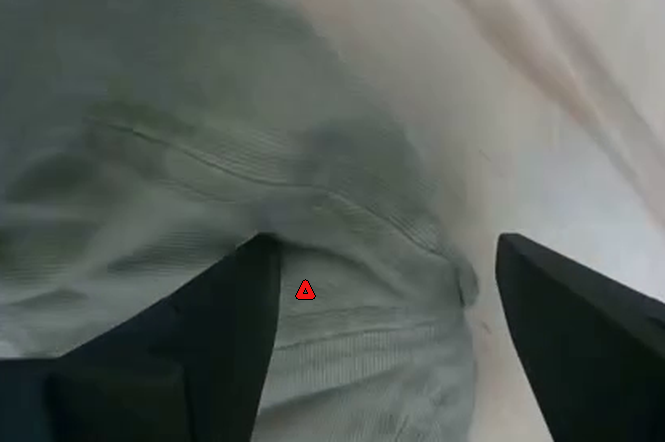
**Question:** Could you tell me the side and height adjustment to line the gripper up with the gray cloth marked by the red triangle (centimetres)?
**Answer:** 1.9 cm left, 1.5 cm down

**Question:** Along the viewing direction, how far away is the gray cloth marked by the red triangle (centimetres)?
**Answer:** 12.2 cm

